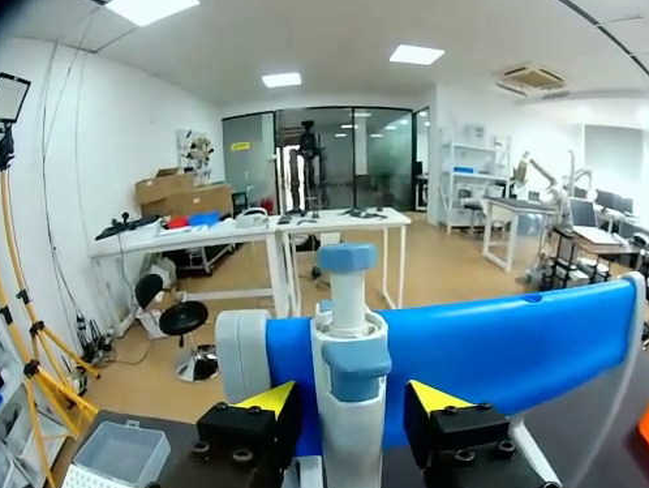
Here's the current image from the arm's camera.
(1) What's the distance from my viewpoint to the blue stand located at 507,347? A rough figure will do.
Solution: roughly 4 in
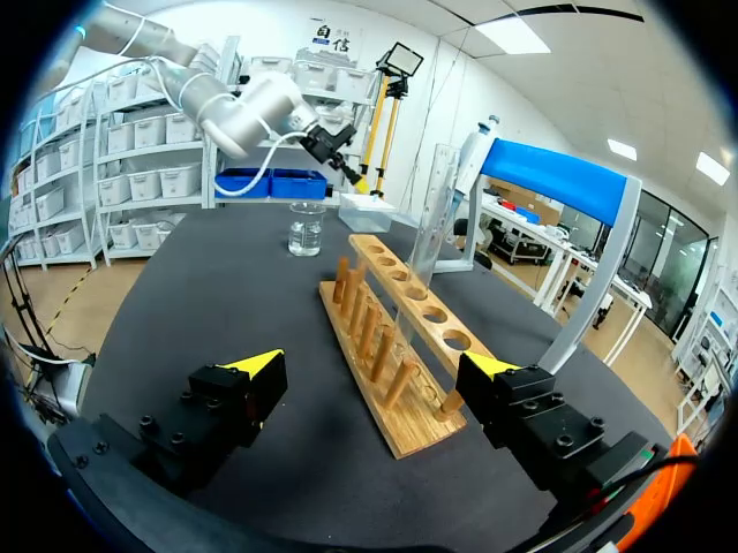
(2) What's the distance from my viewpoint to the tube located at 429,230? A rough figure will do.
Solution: roughly 7 in
